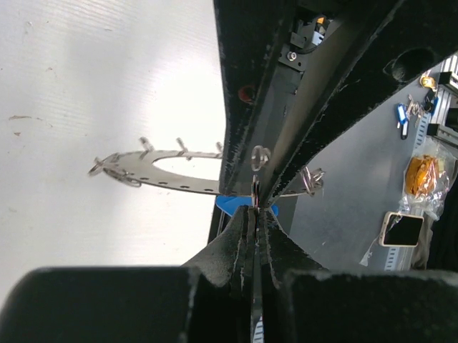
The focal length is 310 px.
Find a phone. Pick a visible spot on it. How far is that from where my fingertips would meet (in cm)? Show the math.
Where the fingertips would meet: at (257, 212), depth ~ 14.9 cm
Phone: at (401, 228), depth ~ 72.3 cm
Forward = object depth - fingertip depth = 72.3 - 14.9 = 57.4 cm
Right of the fingertips ~ 32.9 cm
Down from the fingertips ~ 10.8 cm
Total distance = sqrt(forward**2 + right**2 + down**2) = sqrt(57.4**2 + 32.9**2 + 10.8**2) = 67.0 cm
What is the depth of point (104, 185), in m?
0.358
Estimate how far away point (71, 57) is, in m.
0.320
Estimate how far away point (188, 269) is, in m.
0.034
